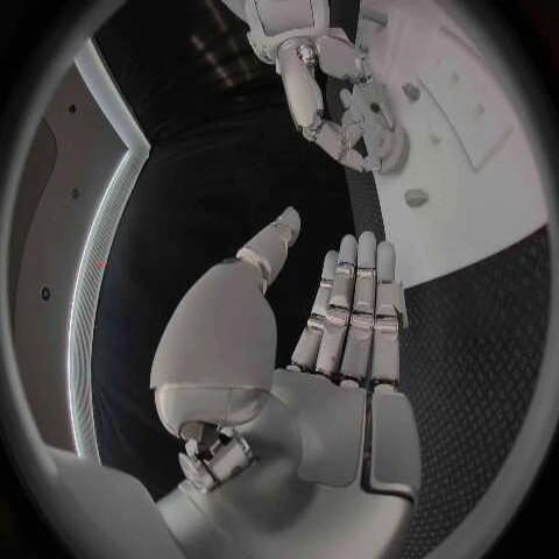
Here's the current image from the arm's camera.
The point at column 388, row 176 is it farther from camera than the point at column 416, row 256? Yes.
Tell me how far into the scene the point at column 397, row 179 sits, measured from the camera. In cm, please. 18
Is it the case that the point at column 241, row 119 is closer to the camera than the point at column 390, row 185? No.
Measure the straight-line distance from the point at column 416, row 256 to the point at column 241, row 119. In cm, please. 147
